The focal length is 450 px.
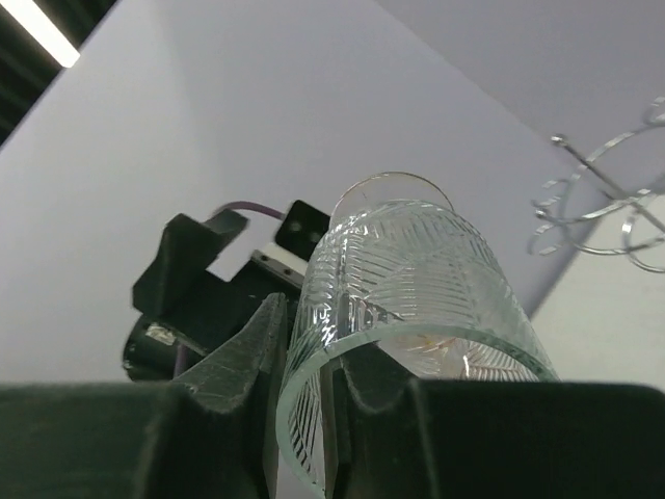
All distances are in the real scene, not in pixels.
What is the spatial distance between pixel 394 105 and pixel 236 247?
383 mm

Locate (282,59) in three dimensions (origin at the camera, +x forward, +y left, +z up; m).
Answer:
(0.789, 0.090, 0.334)

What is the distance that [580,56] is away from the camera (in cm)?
65.2

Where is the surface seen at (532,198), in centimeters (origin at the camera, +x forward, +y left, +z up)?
(87.1, -37.8, 9.8)

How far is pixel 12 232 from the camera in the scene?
0.722 metres

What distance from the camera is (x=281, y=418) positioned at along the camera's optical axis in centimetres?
10.4

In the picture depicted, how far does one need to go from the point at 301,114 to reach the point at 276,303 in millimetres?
709

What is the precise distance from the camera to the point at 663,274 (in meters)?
0.662

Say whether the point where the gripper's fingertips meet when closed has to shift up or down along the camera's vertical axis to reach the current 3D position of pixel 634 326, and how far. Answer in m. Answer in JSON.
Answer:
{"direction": "down", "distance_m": 0.090}

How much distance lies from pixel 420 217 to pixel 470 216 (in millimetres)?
753

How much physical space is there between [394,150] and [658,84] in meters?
0.387

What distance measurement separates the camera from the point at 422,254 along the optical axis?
11.8 cm

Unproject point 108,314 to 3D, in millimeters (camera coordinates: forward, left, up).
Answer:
(749, 382, -111)

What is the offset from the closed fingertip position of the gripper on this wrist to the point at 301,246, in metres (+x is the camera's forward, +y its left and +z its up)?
(0.207, 0.015, 0.020)

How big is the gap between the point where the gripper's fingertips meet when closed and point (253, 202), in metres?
0.657

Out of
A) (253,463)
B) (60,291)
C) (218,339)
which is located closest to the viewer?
(253,463)

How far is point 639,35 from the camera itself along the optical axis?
1.864 feet

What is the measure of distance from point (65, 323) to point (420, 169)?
675 mm

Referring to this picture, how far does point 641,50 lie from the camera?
1.915 feet

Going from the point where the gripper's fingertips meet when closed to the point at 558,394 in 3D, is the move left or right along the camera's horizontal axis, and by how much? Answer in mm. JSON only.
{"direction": "right", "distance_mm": 27}

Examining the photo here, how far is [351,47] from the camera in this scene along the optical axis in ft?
2.656

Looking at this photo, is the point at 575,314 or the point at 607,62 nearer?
the point at 607,62

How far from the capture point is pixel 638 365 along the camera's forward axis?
23.49 inches

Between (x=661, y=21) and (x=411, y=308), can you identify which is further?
(x=661, y=21)

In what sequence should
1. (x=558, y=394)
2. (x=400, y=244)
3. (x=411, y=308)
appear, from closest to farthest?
(x=558, y=394) < (x=411, y=308) < (x=400, y=244)

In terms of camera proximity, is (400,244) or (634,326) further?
(634,326)

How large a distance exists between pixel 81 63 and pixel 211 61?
0.711 ft
